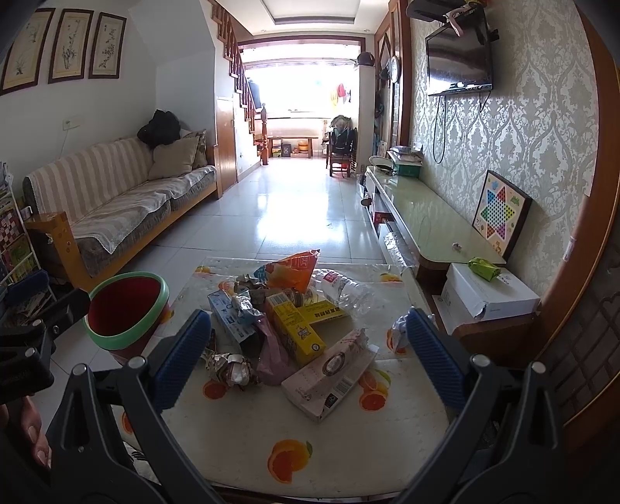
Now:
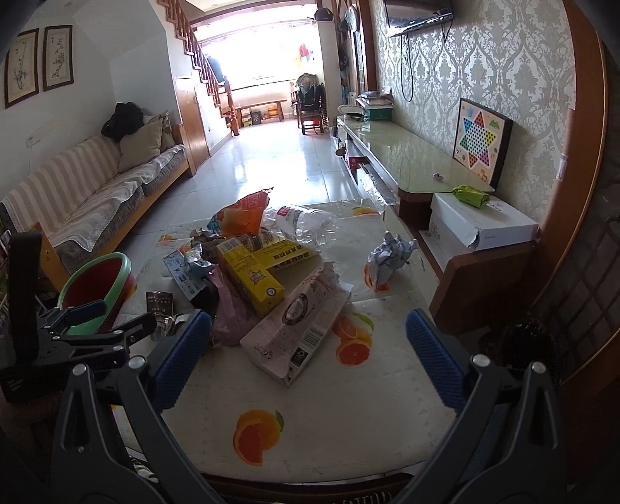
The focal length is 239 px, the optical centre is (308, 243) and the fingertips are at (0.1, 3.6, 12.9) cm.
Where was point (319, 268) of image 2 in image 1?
[356, 332]
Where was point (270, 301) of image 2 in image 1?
[313, 354]
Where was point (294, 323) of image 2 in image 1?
[331, 374]
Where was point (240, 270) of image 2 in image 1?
[289, 324]
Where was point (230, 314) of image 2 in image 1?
[276, 360]
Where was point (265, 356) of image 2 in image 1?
[304, 398]
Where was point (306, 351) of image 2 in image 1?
[337, 397]
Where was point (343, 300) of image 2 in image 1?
[370, 359]
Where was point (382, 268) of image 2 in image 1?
[404, 335]
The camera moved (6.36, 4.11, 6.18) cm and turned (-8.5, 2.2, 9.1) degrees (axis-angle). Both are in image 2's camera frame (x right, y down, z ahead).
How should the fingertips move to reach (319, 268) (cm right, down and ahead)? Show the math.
Match in image 1: (356, 332)
Lens distortion: too large to triangulate
Depth ~ 29.5 cm
Right of the camera = (x - centre x) * depth / focal length = (319 - 308) * 29.5 / 239 = 1.4 cm
Down from the camera = (y - centre y) * depth / focal length = (268 - 243) * 29.5 / 239 = 3.1 cm
Offset = (right, down, depth) - fingertips = (1.4, 3.1, 29.5) - (0.1, 3.6, 12.9) = (1.3, -0.5, 16.6) cm
Between the fingers? no
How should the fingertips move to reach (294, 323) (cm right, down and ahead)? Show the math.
Match in image 1: (331, 374)
Lens distortion: too large to triangulate
Depth ~ 26.4 cm
Right of the camera ~ -1.6 cm
Down from the camera ~ 9.2 cm
Offset = (right, down, depth) - fingertips = (-1.6, 9.2, 26.4) - (0.1, 3.6, 12.9) = (-1.7, 5.6, 13.5) cm
Between the fingers? no
